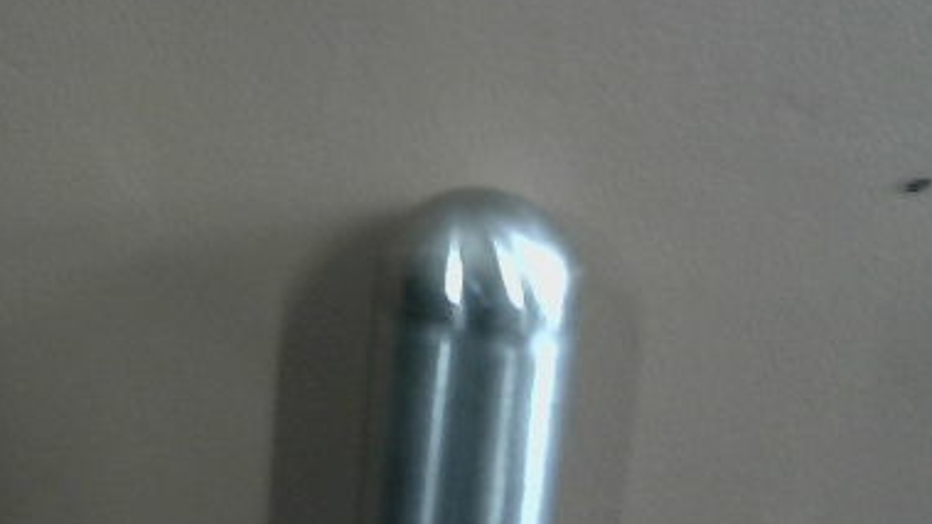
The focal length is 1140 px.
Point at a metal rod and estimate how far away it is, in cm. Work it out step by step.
Location: (478, 271)
Edges: (384, 449), (553, 459)
Size in pixels = √((553 − 384)² + (459 − 449)²) = 169 px
Physical size ≈ 2.1 cm
Depth = focal length × physical size ÷ size in pixels = 1140 × 2.1 ÷ 169 = 14.2 cm
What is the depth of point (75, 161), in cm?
14.6
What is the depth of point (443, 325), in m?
0.14
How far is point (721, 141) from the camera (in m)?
0.14
